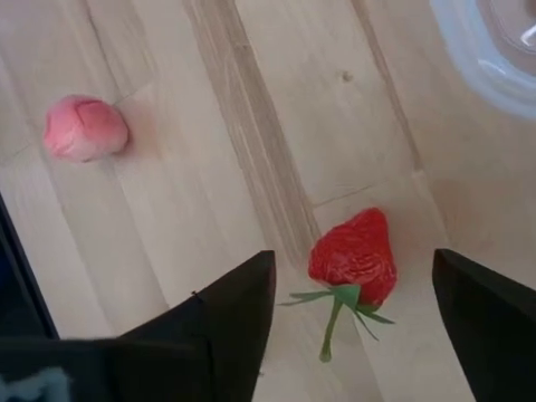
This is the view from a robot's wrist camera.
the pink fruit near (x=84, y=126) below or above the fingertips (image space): above
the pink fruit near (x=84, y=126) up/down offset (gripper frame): 1.3 in up
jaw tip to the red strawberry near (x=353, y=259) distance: 0.3 in
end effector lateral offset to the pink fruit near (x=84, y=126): 4.3 in left
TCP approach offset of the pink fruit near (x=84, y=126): 2.2 in
